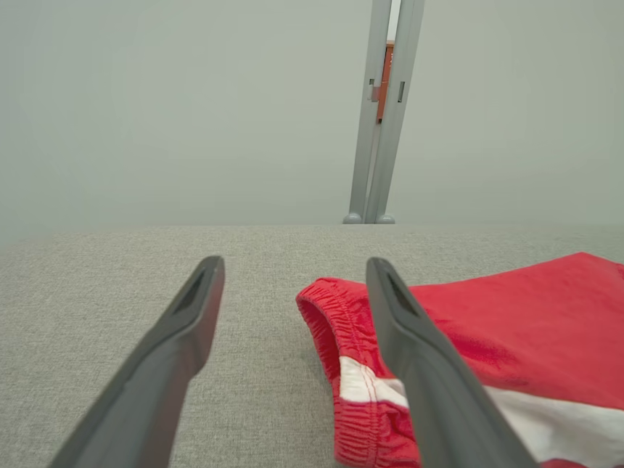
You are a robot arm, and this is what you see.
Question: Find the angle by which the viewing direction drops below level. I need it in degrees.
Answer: 29

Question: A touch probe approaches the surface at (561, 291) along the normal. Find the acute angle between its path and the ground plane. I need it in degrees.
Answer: 70

